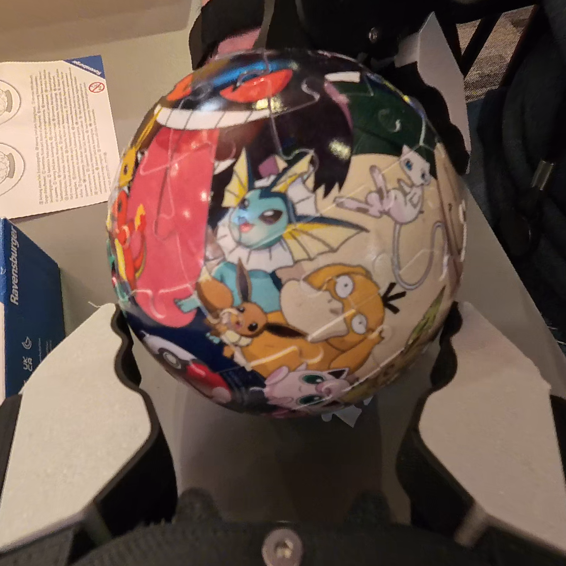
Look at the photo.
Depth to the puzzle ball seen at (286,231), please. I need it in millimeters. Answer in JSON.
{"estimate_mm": 76}

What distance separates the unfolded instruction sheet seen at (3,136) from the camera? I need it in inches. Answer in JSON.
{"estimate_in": 10.0}

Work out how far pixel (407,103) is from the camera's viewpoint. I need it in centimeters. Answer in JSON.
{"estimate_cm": 9.3}

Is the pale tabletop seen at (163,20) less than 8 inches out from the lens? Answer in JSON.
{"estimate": false}

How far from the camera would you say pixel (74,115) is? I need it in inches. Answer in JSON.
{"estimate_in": 10.5}

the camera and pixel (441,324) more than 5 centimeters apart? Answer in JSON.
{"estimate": true}

